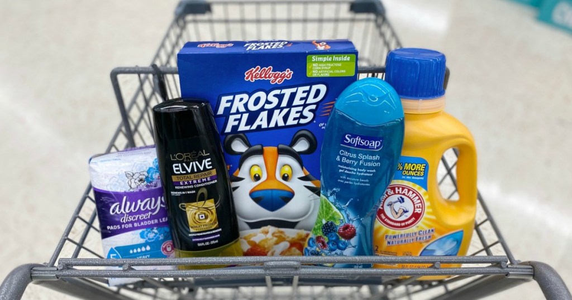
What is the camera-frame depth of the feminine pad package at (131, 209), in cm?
48.7
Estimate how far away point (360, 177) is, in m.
0.429
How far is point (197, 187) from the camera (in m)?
0.453
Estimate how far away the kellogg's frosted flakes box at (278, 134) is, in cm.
47.3
